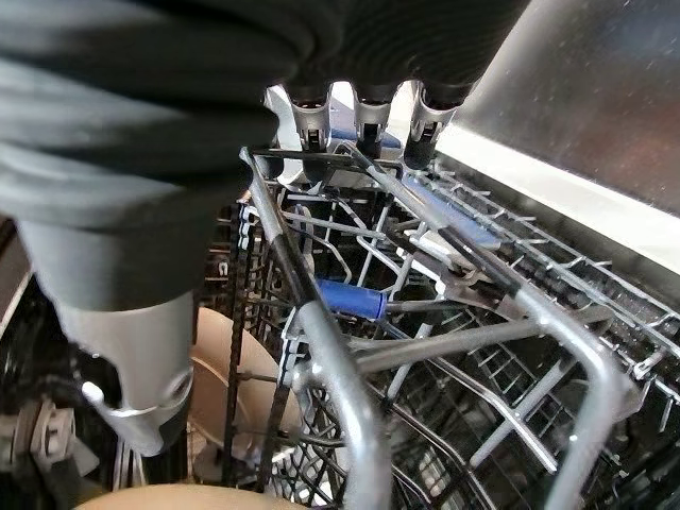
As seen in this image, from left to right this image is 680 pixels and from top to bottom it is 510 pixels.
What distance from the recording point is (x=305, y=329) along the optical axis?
0.229 ft

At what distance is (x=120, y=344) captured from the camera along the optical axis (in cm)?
9.0

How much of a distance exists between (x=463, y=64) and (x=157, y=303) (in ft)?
0.316

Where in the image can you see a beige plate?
(211,395)

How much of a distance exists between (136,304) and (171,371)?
0.139ft

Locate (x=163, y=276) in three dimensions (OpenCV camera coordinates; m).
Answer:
(-0.035, 0.001, 0.074)

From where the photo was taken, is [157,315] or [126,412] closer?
[157,315]

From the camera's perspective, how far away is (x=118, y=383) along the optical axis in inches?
4.25

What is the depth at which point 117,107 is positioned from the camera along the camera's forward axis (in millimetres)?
52

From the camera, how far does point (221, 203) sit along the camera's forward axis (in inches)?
2.50

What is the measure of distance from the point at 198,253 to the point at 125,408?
3.11 inches

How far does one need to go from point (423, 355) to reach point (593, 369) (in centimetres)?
3.8

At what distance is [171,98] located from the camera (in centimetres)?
5.1

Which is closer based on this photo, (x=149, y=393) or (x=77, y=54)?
(x=77, y=54)

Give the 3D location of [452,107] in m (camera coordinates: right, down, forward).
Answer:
(0.049, -0.062, 0.127)

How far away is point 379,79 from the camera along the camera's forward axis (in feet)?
0.280

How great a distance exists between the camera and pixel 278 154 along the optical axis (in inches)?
5.75

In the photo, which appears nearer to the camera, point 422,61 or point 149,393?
point 422,61
